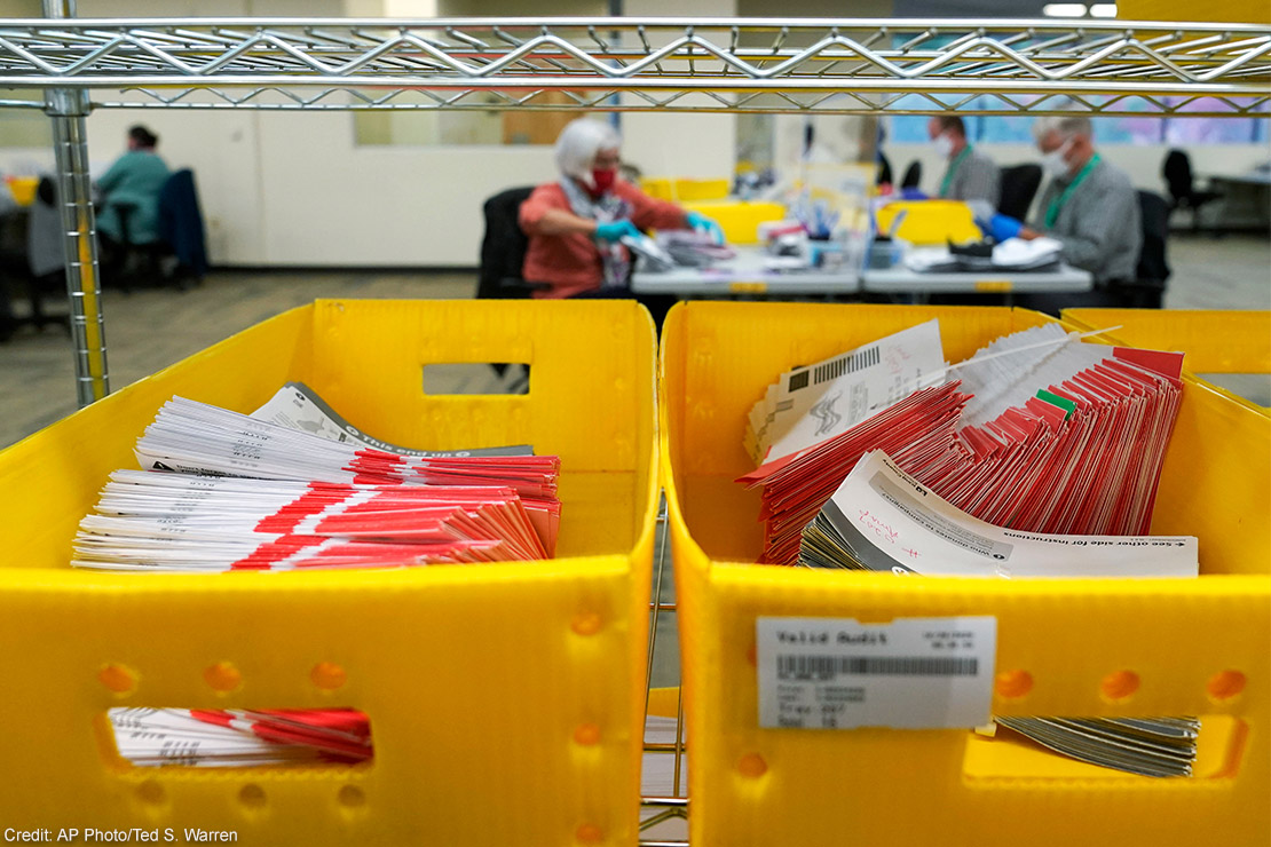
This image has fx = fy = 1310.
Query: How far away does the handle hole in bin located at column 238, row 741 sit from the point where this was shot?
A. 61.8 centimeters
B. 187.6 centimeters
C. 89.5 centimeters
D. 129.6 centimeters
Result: A. 61.8 centimeters
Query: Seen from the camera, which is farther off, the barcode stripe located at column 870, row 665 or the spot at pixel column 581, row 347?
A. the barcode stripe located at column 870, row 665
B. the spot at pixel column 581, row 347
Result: B. the spot at pixel column 581, row 347
